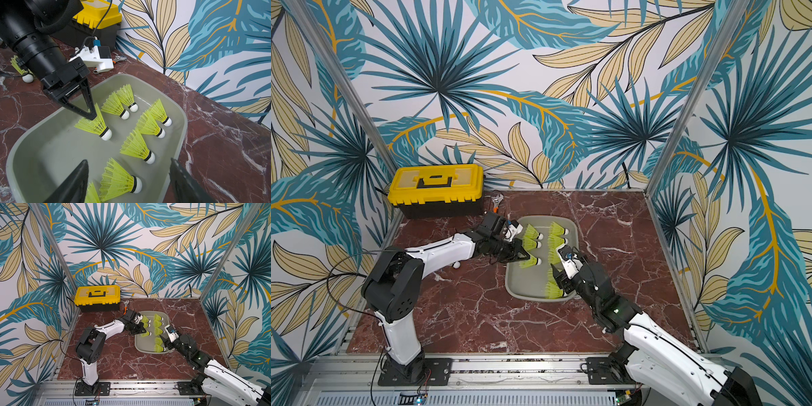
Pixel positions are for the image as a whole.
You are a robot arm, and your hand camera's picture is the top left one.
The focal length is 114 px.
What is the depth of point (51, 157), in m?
0.244
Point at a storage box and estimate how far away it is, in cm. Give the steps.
Pixel: (52, 154)
Edges: (19, 138), (184, 138)
Span in the image = 184 - 19 = 165 px
Physical span ~ 33.2 cm
Depth = focal length * physical span / span in the image = 114 * 33.2 / 165 = 22.9 cm
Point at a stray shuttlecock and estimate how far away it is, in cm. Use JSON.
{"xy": [27, 77], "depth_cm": 35.1}
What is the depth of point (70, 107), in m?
0.204
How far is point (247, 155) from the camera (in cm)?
34.9
